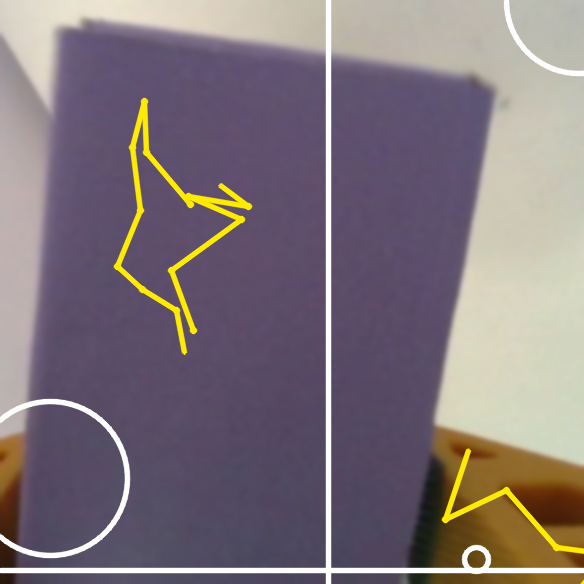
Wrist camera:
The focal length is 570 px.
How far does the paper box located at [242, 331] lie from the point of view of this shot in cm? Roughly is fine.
approx. 6 cm
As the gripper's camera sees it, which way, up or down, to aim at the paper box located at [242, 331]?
up
